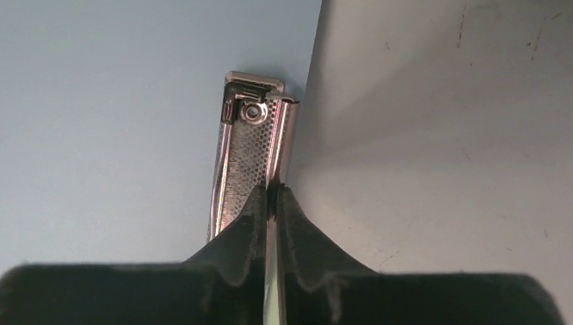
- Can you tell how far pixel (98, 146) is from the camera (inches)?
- 6.3 inches
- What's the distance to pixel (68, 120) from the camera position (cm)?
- 15.6 centimeters
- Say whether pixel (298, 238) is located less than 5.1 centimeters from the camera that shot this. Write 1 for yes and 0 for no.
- 0
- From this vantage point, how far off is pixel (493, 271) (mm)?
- 182 millimeters
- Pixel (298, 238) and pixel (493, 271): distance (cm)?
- 13.7 centimeters
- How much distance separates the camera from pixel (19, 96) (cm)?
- 15.3 centimeters
